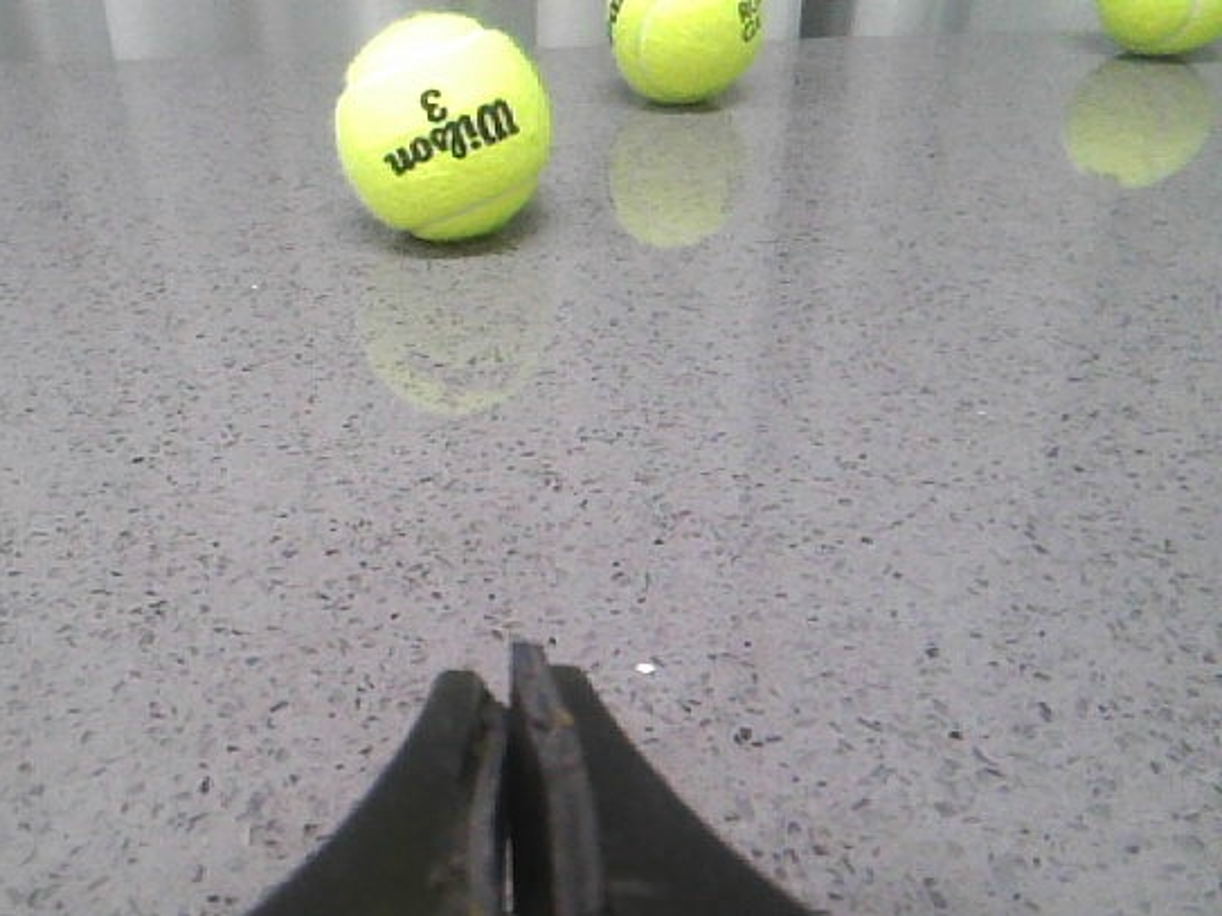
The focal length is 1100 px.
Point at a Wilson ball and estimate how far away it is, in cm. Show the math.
Pixel: (442, 124)
Endpoints: (336, 128), (550, 128)
Span in pixels = 550 - 336 = 214 px
True span ≈ 6.6 cm
Depth = focal length * true span / span in pixels = 1100 * 6.6 / 214 = 33.9 cm
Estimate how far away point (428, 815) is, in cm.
8.4
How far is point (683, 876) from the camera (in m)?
0.075
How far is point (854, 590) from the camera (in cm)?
21.0
